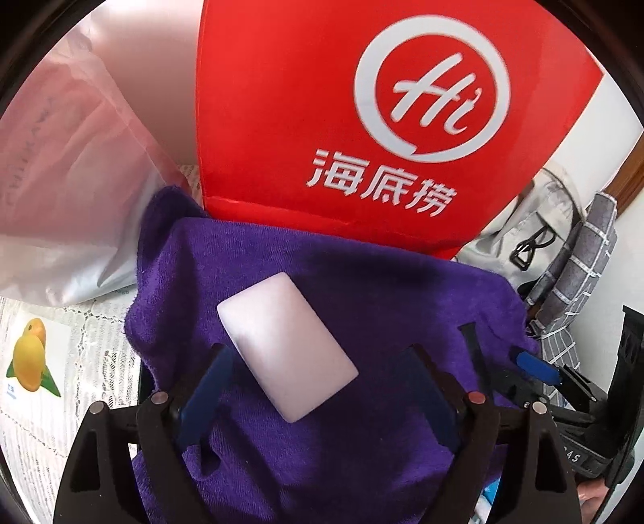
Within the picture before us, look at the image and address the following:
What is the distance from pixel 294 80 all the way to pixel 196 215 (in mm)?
110

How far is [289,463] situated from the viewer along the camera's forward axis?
126 millimetres

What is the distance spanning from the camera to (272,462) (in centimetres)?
12.3

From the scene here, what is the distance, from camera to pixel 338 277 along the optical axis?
19.1 cm

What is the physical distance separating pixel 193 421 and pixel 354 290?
0.501 feet

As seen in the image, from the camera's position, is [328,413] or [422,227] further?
[422,227]

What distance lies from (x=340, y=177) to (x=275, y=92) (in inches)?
2.42

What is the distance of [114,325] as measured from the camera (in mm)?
133

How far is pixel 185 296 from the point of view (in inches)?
5.59

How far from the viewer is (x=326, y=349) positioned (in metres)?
0.138

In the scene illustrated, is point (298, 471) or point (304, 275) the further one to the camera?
point (304, 275)

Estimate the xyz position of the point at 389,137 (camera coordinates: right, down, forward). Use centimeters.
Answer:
(3.6, -7.3, 10.8)

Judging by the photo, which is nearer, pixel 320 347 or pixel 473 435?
pixel 473 435

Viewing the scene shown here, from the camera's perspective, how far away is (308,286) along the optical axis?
0.184 m

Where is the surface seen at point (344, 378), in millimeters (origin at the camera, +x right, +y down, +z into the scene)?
(15, 56, 133)

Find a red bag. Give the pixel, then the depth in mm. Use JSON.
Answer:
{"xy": [322, 121], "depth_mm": 101}

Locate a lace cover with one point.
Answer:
(93, 363)

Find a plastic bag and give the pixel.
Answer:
(60, 181)

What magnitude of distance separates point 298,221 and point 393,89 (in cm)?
10.5

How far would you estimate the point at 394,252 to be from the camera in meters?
0.188
